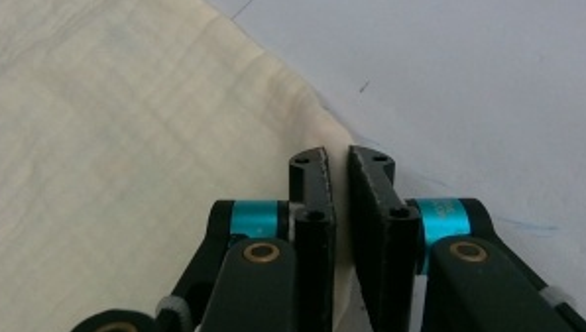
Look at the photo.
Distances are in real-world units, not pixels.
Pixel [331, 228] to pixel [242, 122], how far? 6.3 centimeters
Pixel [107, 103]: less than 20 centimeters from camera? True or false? true
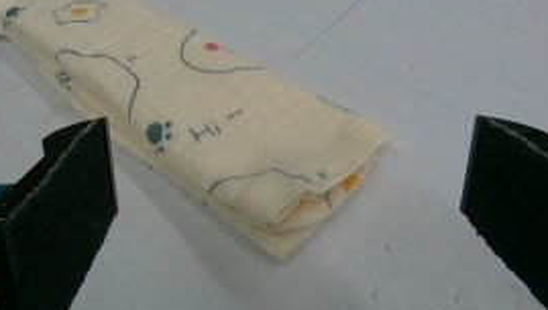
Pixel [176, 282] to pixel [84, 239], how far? 9.8 centimeters
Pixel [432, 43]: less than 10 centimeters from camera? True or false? false
